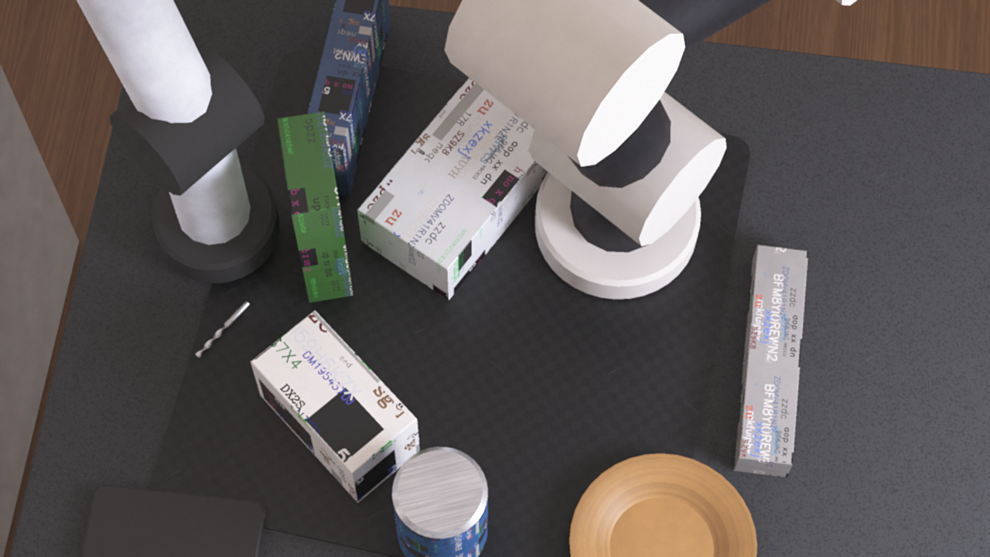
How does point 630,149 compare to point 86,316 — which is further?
point 86,316

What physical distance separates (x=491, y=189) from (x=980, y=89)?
47.3 cm

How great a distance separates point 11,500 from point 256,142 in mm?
740

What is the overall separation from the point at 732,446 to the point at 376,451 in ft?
1.010

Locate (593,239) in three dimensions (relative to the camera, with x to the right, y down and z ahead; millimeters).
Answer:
(84, -33, 1653)

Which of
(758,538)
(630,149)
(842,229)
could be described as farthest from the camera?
(842,229)

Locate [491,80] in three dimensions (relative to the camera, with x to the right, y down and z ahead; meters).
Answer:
(-0.002, -0.131, 1.279)

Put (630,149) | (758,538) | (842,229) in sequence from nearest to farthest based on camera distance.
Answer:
1. (630,149)
2. (758,538)
3. (842,229)

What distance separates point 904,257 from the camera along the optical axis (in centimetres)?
170.0

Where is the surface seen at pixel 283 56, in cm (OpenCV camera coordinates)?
(-19.5, -20.5, 178.0)

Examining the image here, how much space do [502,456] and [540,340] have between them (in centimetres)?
11.0

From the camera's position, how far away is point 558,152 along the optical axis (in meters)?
1.548

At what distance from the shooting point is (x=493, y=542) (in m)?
1.590

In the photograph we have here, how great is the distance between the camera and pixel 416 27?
5.883 ft

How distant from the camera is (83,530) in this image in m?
1.594

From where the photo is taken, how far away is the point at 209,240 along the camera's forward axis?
1.654m

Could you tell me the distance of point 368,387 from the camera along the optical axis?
61.44 inches

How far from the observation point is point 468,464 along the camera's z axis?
150.2 cm

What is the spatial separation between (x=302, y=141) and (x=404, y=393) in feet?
0.795

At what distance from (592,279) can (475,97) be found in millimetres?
191

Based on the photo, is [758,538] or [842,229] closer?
[758,538]

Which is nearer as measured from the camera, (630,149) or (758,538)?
(630,149)

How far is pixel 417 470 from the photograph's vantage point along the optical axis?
150.0cm
